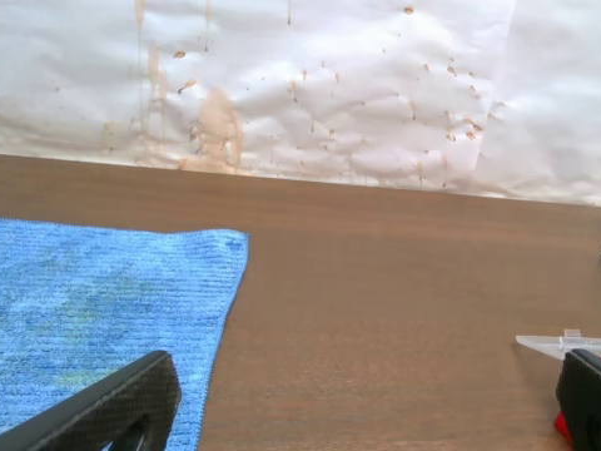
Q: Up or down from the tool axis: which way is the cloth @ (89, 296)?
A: down
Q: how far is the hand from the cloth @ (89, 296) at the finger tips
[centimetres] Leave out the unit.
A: 33.6
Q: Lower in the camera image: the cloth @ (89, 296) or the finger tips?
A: the finger tips
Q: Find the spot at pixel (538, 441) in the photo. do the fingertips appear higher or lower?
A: higher
